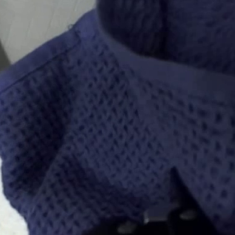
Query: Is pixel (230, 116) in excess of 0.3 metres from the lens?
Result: no
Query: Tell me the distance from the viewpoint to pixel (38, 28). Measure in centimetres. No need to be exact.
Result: 21
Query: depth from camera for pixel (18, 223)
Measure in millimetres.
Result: 237
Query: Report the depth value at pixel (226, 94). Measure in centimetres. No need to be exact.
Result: 12
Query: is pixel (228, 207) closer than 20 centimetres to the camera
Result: yes
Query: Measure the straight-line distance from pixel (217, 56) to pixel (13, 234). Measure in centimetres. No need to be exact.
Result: 15
